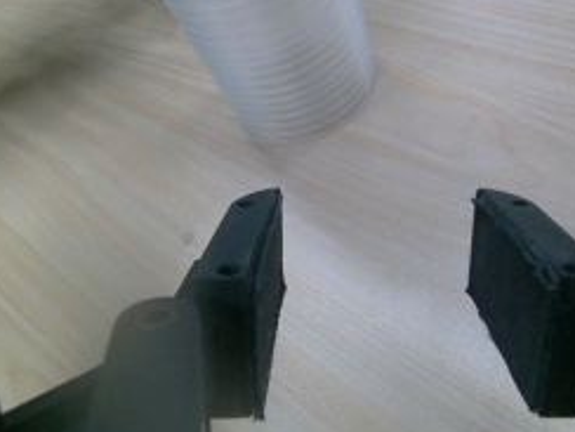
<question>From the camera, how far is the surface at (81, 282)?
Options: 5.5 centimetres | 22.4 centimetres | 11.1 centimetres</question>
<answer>22.4 centimetres</answer>
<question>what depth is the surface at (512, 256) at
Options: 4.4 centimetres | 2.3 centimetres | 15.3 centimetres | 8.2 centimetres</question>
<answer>8.2 centimetres</answer>
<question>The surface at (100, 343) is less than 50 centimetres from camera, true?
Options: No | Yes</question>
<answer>Yes</answer>
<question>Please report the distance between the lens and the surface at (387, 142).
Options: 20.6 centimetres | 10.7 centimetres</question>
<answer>20.6 centimetres</answer>
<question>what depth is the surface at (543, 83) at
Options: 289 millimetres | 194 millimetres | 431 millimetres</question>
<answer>194 millimetres</answer>
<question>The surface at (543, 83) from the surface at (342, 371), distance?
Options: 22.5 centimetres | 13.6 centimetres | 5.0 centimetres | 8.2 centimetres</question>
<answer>13.6 centimetres</answer>
